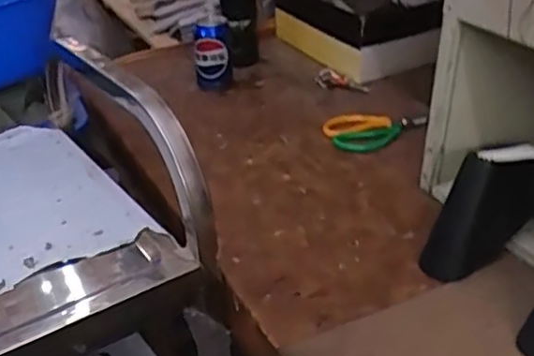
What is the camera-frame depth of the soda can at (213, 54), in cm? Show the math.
Opposite edges: (208, 22), (214, 90)
Physical span parallel to the image plane ~ 11.5 cm
Apparent span = sqrt((214 - 208)**2 + (90 - 22)**2) = 68 px
Focal length ~ 640 px
Depth = focal length * physical span / apparent span = 640 * 11.5 / 68 = 108.2 cm
